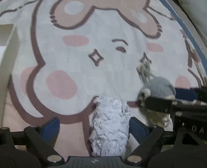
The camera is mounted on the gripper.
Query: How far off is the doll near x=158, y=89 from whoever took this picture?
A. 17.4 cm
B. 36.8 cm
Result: A
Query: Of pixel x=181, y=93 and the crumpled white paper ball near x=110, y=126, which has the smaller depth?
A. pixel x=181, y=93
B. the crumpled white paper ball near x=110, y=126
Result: B
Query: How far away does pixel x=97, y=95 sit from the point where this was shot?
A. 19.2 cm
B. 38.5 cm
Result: A
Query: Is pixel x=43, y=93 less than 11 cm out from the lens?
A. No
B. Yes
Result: A
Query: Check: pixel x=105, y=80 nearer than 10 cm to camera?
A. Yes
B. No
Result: B
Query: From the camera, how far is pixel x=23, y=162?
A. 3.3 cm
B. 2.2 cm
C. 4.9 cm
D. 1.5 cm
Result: C
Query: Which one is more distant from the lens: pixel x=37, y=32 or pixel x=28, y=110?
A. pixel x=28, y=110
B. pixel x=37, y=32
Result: B
